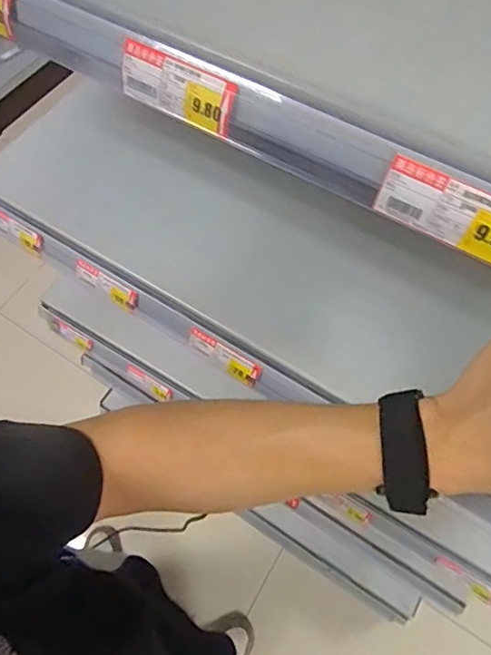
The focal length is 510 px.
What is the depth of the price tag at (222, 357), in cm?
56.8
